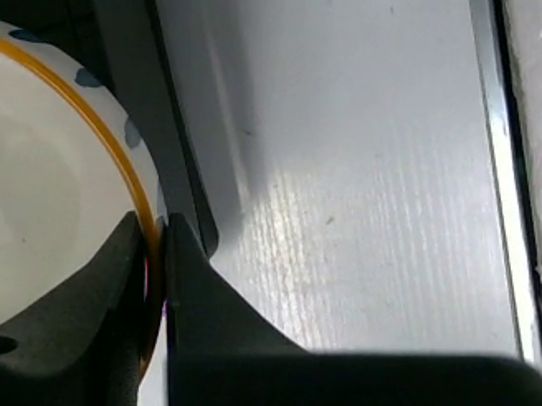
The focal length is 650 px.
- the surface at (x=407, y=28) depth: 0.301 m
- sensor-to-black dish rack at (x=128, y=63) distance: 0.229 m
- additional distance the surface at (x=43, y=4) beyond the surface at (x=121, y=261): 0.184 m
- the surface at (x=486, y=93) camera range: 0.302 m
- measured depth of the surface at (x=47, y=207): 0.168 m
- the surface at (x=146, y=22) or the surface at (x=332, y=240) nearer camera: the surface at (x=146, y=22)
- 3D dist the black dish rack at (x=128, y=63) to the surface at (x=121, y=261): 0.137 m
